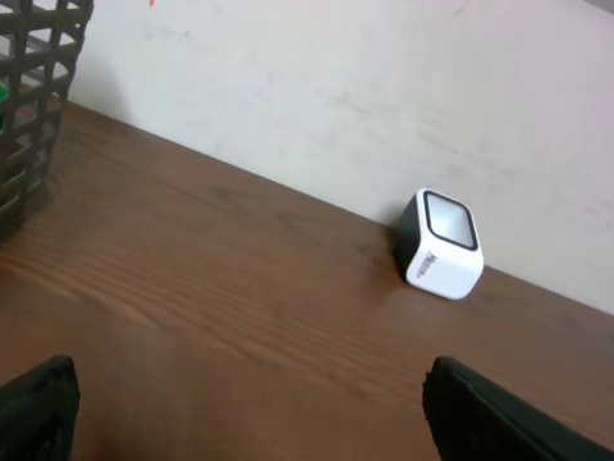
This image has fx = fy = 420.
(1) sideways and vertical correction to aim the gripper at the basket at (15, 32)?
Solution: left 12.0 cm and up 7.0 cm
(2) remaining fingertip advance to the basket?
Solution: around 16.2 cm
